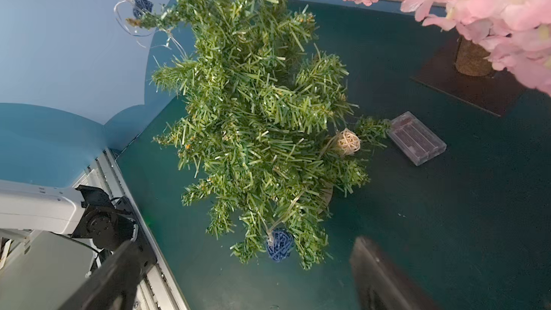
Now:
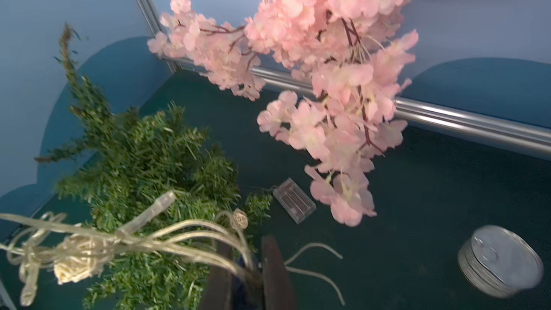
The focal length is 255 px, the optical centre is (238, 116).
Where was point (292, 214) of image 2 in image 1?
[411, 154]
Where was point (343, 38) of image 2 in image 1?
out of view
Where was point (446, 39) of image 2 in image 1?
out of view
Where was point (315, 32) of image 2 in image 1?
out of view
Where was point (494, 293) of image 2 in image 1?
out of view
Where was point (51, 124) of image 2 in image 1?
[153, 50]
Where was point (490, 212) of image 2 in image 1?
out of view
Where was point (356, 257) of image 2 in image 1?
[508, 216]
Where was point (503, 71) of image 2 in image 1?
out of view
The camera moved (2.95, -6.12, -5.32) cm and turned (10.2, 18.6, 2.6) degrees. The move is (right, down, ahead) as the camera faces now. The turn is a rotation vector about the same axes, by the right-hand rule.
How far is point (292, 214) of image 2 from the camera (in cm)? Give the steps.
In image 1: (411, 154)
Lens distortion: small, but non-square pixels can throw off triangulation
Depth by eye ≈ 52.7 cm
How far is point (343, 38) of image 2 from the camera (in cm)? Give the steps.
In image 1: out of view, so can't triangulate
Depth by eye ≈ 30.4 cm
